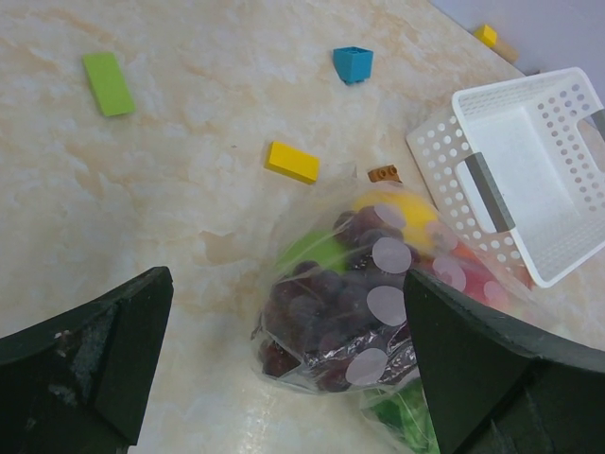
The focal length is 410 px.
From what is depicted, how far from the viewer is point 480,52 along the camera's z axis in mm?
612

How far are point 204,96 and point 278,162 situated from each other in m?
0.091

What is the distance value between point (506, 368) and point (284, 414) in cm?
28.5

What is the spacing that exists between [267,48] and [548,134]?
438mm

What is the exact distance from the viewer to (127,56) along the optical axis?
13.69 inches

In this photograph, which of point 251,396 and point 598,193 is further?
point 598,193

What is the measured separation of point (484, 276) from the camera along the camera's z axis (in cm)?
28.3

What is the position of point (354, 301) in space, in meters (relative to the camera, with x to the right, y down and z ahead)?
(0.029, 0.043, 0.236)

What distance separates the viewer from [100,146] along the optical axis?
0.316 meters

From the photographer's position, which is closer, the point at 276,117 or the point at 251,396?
the point at 251,396

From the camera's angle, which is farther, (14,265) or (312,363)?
(14,265)

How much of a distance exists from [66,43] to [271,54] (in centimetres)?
19.2

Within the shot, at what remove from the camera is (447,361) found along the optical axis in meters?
0.104

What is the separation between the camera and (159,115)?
0.346 metres

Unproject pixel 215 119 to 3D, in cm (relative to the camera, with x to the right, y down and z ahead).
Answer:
(-8.1, -9.8, 37.1)

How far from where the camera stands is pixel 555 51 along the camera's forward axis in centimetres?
64.5

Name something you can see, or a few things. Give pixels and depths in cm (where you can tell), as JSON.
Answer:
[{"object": "flat green block", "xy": [108, 83], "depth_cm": 31.8}, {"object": "yellow block", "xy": [293, 162], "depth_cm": 38.5}, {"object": "yellow lemon", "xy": [402, 210]}, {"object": "blue block", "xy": [353, 62], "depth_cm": 44.1}]

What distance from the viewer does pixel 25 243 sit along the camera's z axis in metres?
0.274
